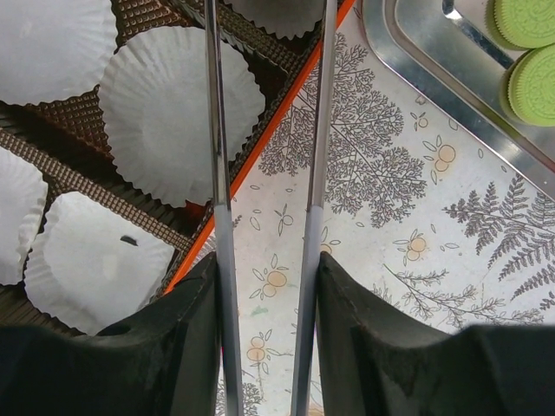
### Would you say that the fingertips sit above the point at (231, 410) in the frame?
Yes

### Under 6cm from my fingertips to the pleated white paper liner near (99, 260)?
No

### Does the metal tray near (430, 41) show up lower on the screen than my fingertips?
No

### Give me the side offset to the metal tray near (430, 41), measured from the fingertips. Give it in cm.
9.0cm right

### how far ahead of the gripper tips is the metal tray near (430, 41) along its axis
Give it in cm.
12.7cm

